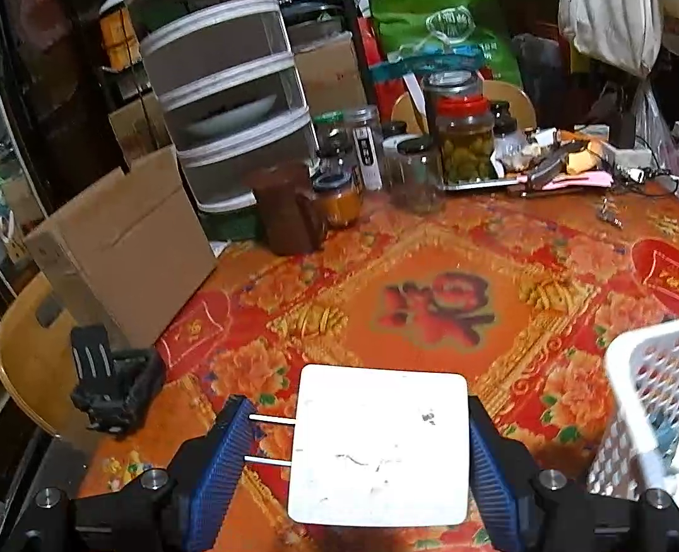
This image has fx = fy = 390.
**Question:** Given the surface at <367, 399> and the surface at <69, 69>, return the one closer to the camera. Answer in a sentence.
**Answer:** That's the surface at <367, 399>.

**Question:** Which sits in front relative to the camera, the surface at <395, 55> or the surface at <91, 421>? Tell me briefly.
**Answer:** Should be the surface at <91, 421>.

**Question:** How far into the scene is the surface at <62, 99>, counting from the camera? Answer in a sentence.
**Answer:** It's 95.2 centimeters away.

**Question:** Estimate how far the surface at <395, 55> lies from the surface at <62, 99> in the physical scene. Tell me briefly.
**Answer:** Best guess: 110.9 centimeters.

